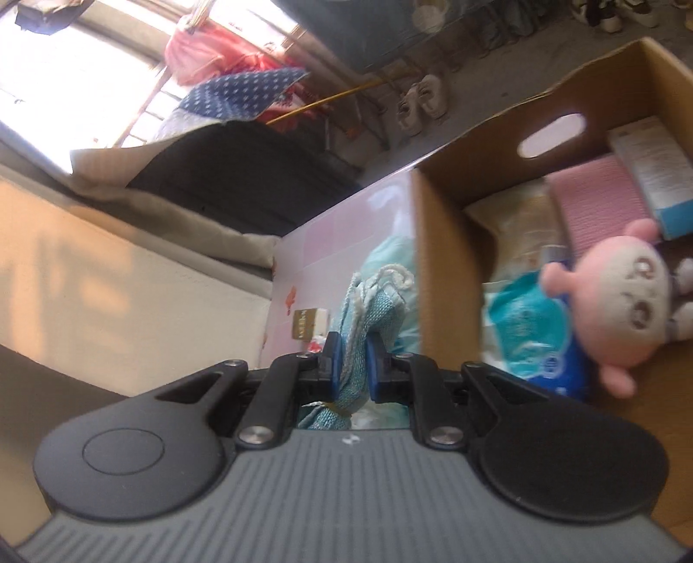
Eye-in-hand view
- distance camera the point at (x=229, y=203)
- 74.5cm
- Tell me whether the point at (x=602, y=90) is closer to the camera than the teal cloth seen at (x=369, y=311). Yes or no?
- no
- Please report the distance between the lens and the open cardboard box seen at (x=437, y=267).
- 26.2cm
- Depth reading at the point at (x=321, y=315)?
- 51.9cm
